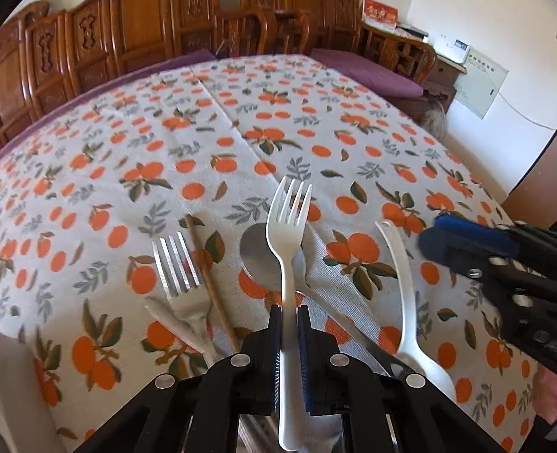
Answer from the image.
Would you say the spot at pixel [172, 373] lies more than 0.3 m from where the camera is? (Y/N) N
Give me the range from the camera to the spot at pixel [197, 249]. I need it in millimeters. around 170 mm
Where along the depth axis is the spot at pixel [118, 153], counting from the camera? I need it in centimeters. around 23.6 cm
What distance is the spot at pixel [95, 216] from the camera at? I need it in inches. around 7.1 in
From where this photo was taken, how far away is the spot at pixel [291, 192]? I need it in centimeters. around 20.0 cm
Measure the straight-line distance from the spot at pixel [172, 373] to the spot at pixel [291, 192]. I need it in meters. around 0.160 m
